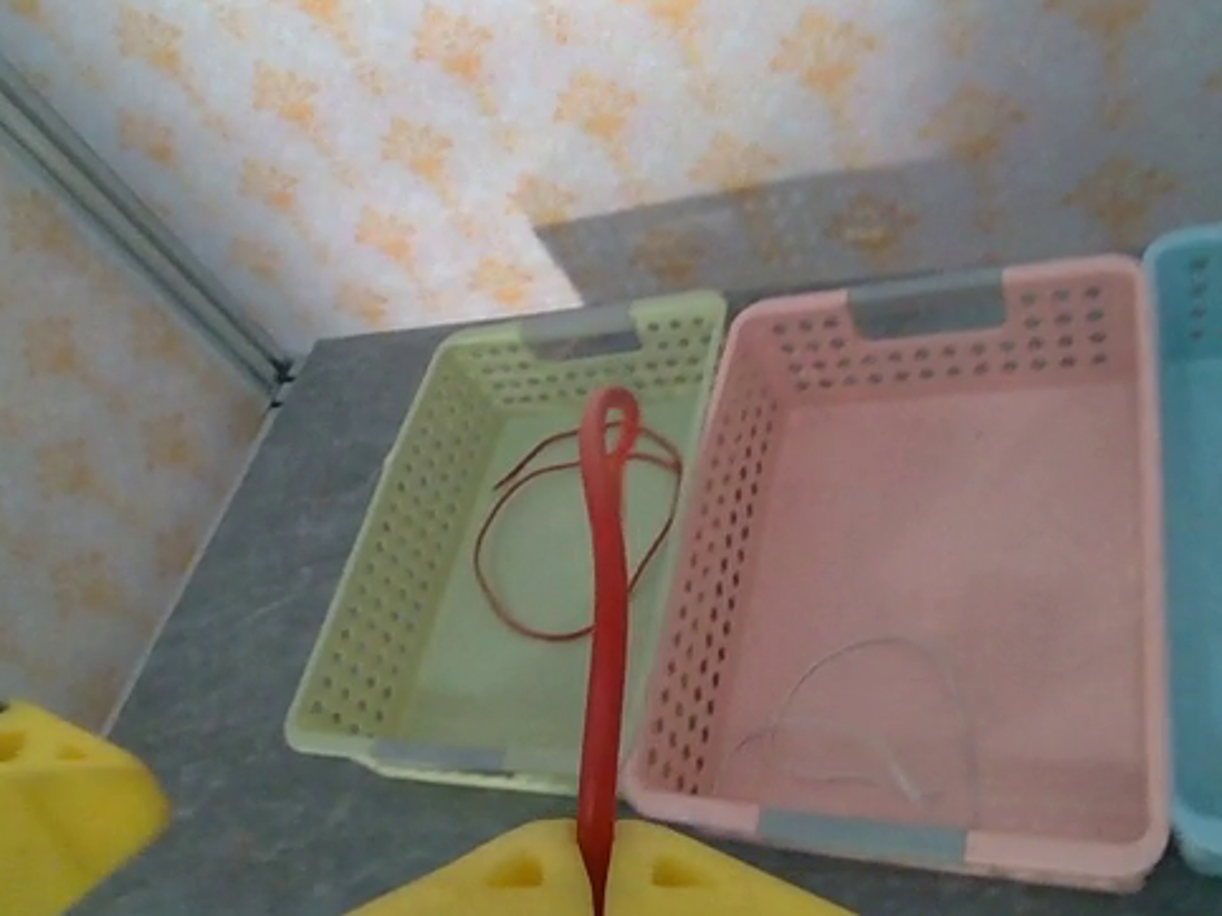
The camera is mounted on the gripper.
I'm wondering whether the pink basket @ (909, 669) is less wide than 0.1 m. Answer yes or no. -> no
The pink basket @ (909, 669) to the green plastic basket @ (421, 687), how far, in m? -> 0.292 m
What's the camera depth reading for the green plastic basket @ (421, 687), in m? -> 0.610 m
